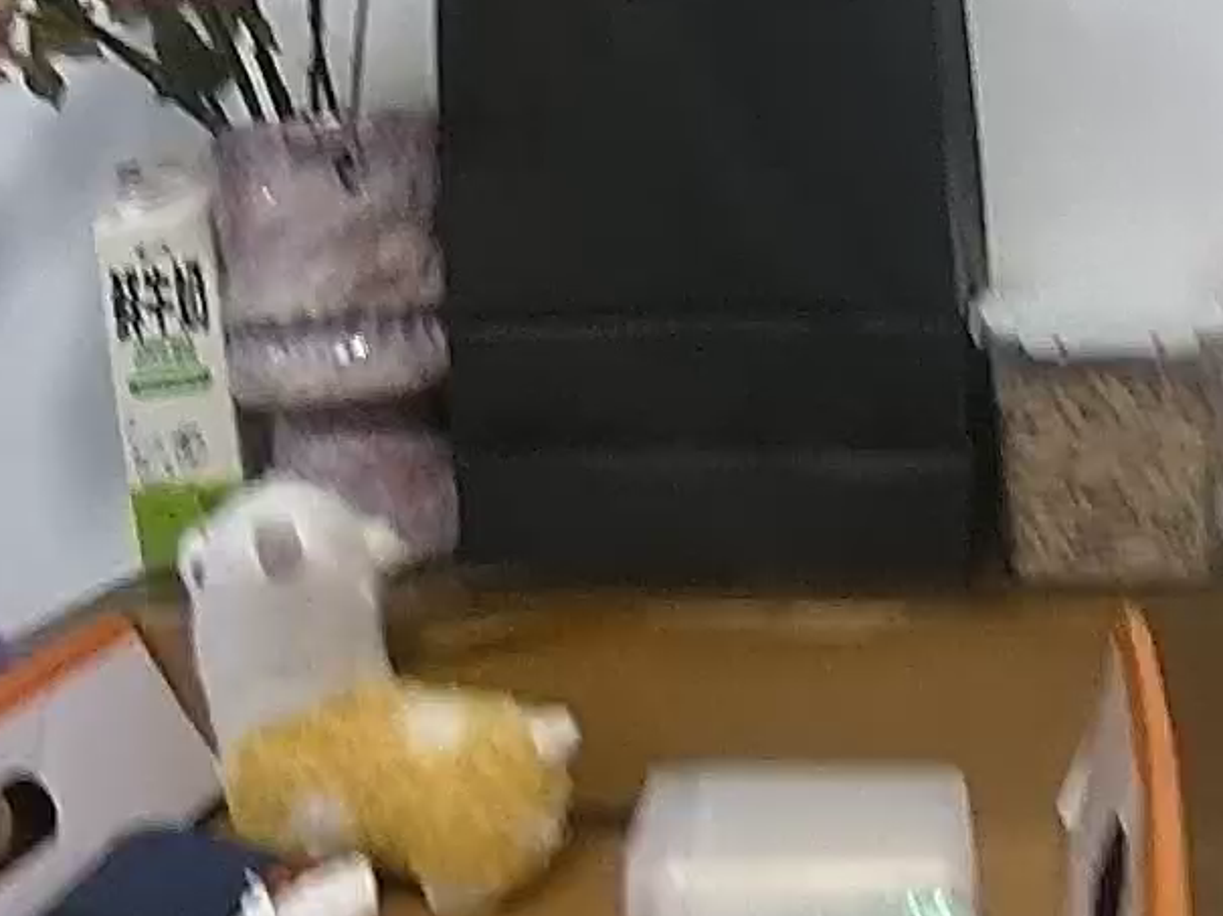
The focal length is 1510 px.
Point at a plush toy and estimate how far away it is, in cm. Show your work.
Position in the image: (334, 761)
Edge pixels: (182, 545), (517, 891)
Size in pixels = √((517 − 182)² + (891 − 545)²) = 482 px
Physical size ≈ 14.1 cm
Distance = focal length × physical size ÷ size in pixels = 1510 × 14.1 ÷ 482 = 44.2 cm
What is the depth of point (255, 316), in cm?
75.0
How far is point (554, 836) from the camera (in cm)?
42.2
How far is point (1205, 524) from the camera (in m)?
0.653
